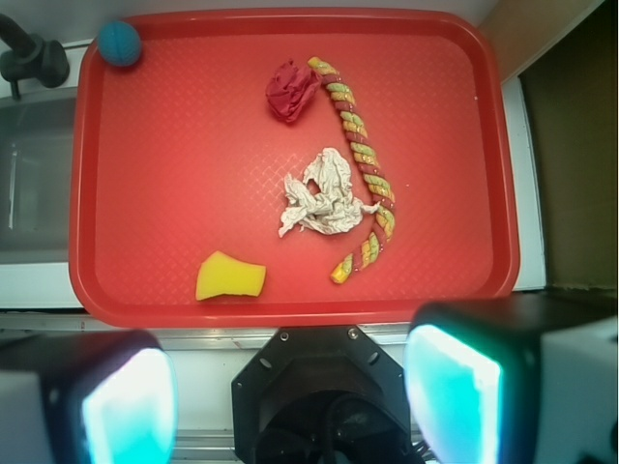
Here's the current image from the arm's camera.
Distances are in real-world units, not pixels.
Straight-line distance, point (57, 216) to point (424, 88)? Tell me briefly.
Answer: ~15.4 inches
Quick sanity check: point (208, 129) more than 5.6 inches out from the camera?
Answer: Yes
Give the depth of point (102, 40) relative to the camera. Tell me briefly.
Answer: Around 11.5 inches.
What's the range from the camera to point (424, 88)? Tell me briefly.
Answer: 12.5 inches or so.
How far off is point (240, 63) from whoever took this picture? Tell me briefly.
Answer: Looks like 12.4 inches.
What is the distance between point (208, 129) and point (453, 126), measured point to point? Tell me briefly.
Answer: About 9.6 inches apart.
